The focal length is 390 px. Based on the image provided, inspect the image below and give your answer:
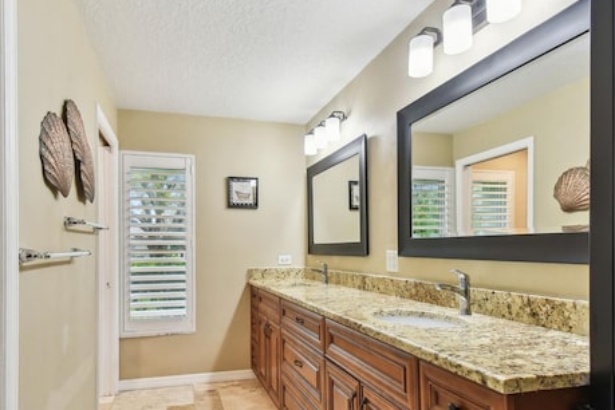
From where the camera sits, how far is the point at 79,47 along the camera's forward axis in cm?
202

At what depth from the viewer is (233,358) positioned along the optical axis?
3.48 metres

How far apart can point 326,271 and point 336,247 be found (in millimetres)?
226

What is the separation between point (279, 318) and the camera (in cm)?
266

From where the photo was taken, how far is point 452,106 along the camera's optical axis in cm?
194

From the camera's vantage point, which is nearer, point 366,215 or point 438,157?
point 438,157

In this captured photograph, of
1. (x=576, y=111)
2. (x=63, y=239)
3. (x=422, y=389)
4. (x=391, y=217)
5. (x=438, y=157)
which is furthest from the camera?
(x=391, y=217)

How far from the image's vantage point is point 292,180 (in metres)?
3.83

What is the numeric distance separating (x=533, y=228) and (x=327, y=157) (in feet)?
6.59

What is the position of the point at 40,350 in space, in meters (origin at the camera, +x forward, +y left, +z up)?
(1.37, 1.02, -0.56)

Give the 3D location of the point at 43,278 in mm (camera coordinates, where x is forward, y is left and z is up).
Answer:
(1420, 1035, -286)

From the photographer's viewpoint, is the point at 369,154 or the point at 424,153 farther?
the point at 369,154

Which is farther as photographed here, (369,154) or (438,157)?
(369,154)

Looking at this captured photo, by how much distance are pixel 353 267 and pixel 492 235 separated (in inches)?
50.7

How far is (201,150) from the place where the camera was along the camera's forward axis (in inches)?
140

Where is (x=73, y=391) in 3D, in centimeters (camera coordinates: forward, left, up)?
(179, 118, -94)

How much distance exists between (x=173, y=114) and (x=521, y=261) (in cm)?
301

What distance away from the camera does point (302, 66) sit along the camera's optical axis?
8.92 feet

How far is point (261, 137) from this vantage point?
148 inches

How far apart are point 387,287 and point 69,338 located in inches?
68.9

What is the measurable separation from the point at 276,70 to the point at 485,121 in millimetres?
1507

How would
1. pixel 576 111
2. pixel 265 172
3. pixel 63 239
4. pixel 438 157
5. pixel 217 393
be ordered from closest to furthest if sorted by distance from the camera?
1. pixel 576 111
2. pixel 63 239
3. pixel 438 157
4. pixel 217 393
5. pixel 265 172

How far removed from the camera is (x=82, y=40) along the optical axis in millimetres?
2084
